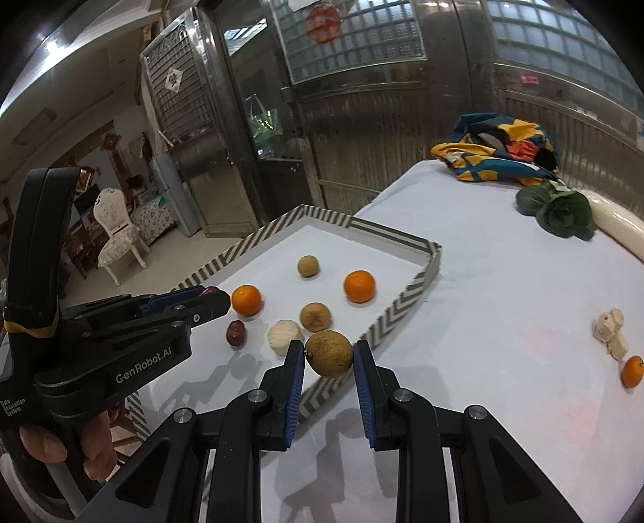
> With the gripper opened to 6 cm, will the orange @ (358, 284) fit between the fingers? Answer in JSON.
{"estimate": true}
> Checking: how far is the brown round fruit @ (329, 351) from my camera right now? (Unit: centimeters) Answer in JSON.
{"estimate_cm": 11.4}
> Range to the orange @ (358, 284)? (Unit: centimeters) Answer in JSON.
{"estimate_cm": 23.3}
